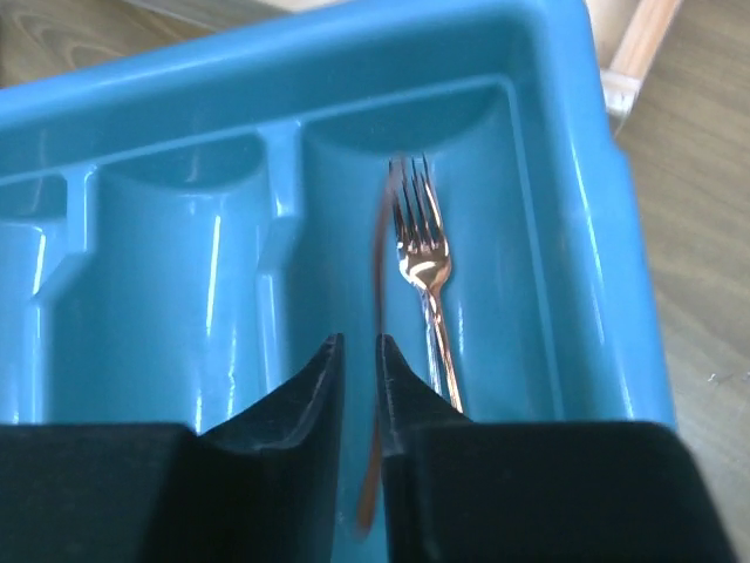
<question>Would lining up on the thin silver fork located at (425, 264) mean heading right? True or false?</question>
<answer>True.</answer>
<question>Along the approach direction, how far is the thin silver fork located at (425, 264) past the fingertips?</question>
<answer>8.2 centimeters.</answer>
